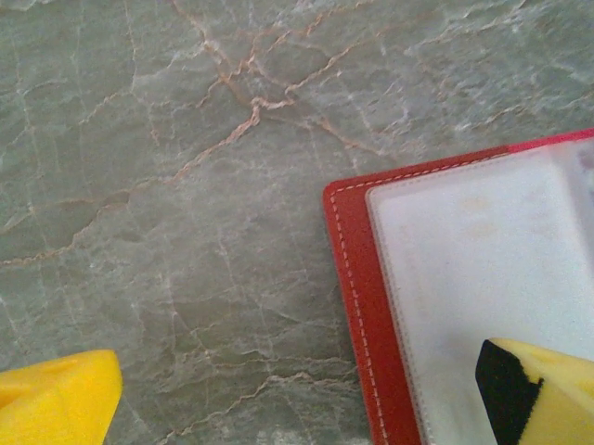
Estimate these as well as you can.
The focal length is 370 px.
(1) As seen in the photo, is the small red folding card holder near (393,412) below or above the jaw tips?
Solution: below
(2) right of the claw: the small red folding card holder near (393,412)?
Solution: yep
